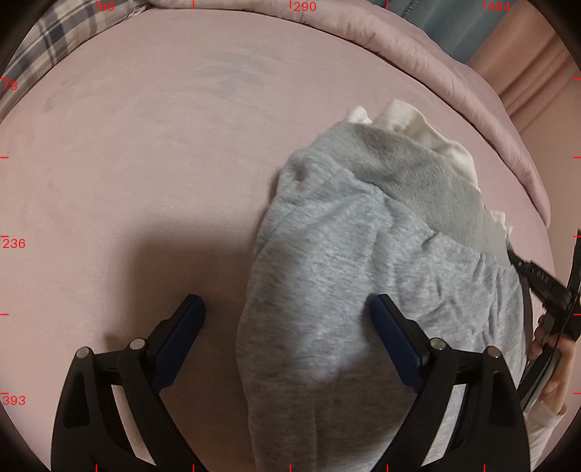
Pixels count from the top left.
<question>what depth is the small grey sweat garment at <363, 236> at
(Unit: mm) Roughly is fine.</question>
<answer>114 mm</answer>
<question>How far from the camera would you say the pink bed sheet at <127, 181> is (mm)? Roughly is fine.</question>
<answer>110 mm</answer>
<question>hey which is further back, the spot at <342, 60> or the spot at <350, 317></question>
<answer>the spot at <342, 60></answer>
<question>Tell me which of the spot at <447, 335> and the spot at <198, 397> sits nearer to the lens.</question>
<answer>the spot at <198, 397></answer>
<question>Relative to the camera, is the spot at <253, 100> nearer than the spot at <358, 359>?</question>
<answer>nope</answer>
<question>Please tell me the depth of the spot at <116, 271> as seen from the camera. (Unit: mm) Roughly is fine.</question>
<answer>92 mm</answer>
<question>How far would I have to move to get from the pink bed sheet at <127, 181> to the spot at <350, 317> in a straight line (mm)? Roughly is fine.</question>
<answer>153 mm</answer>
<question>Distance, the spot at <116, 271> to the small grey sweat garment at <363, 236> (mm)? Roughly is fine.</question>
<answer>135 mm</answer>
